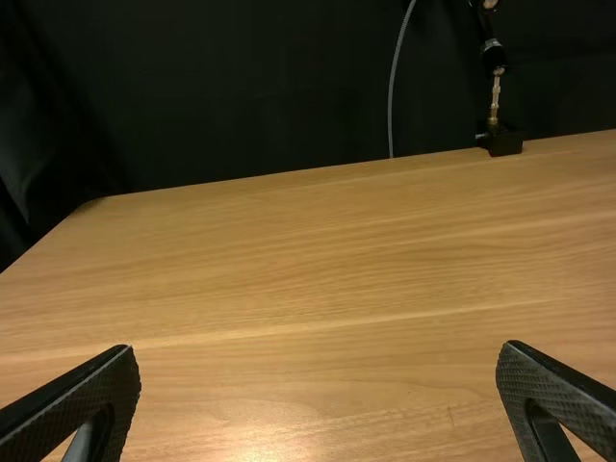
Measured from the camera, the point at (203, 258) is four hundred twenty-five millimetres away.
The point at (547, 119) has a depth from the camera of six hundred fifty-two millimetres.
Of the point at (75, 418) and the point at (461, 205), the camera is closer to the point at (75, 418).
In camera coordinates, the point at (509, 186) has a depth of four hundred seventy-two millimetres.
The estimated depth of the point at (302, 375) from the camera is two hundred seventy millimetres.
